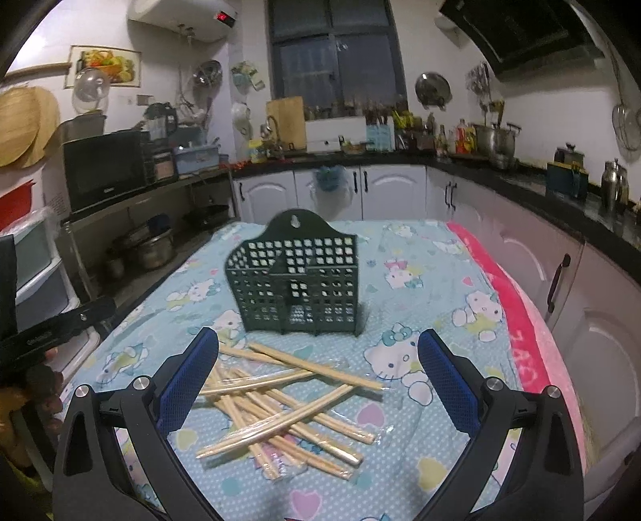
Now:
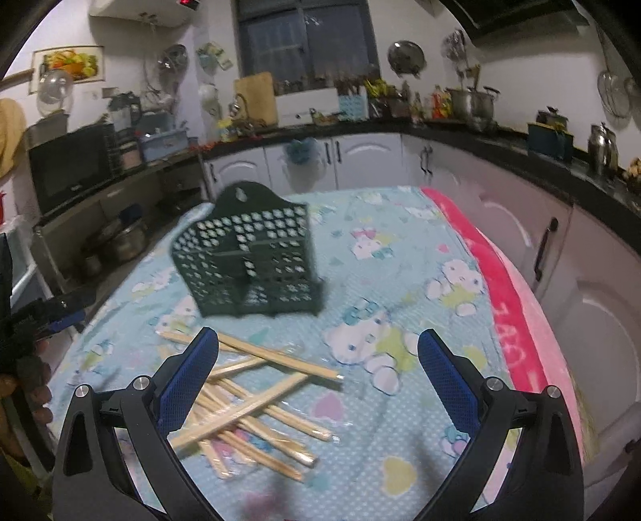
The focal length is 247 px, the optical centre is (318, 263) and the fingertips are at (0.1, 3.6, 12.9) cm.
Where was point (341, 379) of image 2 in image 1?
[383, 390]
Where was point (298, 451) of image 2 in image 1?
[345, 453]
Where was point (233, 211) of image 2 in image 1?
[285, 235]
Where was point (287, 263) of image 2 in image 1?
[336, 288]
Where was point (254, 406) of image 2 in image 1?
[304, 414]
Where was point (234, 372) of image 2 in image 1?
[282, 383]
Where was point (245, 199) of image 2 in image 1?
[298, 225]
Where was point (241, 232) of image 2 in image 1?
[291, 256]
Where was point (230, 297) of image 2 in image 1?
[277, 314]
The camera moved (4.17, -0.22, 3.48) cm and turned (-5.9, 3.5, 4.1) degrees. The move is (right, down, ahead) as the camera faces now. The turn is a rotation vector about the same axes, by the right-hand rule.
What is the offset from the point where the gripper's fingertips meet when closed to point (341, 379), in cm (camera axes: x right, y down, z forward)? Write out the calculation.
Same point in image 1: (383, 390)
Lens distortion: too large to triangulate
Depth by eye: about 22.2 cm
Right of the camera: about 2.3 cm
Down from the camera: about 11.3 cm
From the fingertips = (right, down, depth) - fingertips = (2.3, 11.3, 22.2) - (0.1, 3.6, 12.9) = (2.2, 7.7, 9.3) cm
Between the fingers? no
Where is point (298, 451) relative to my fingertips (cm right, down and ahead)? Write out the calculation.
Same point in image 1: (345, 453)
Lens distortion: too large to triangulate
Depth by eye: about 15.5 cm
Right of the camera: about -1.6 cm
Down from the camera: about 15.1 cm
From the fingertips = (right, down, depth) - fingertips = (-1.6, 15.1, 15.5) - (0.1, 3.6, 12.9) = (-1.7, 11.5, 2.6) cm
Between the fingers? no
